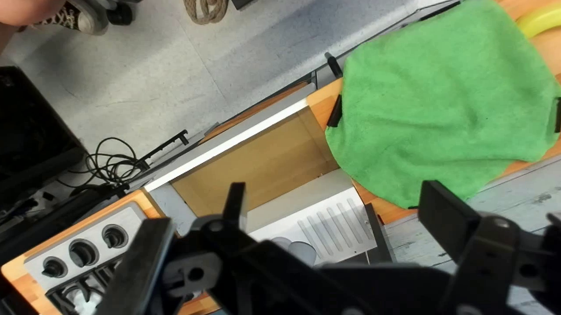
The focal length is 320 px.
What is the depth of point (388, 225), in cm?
53.4
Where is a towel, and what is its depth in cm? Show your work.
Pixel: (450, 93)
Endpoints: (397, 31), (482, 186)
Span in pixels = √((482 − 397)² + (186 − 31)²) = 177 px
Actual span ≈ 25.7 cm
Depth = focal length × actual span ÷ span in pixels = 320 × 25.7 ÷ 177 = 46.5 cm
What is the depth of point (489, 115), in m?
0.44
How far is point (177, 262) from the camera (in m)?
0.10
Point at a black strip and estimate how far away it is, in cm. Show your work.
Pixel: (335, 115)
Endpoints: (331, 126), (341, 102)
Span in pixels = √((341 − 331)² + (126 − 102)²) = 26 px
Actual span ≈ 3.9 cm
Depth = focal length × actual span ÷ span in pixels = 320 × 3.9 ÷ 26 = 48.0 cm
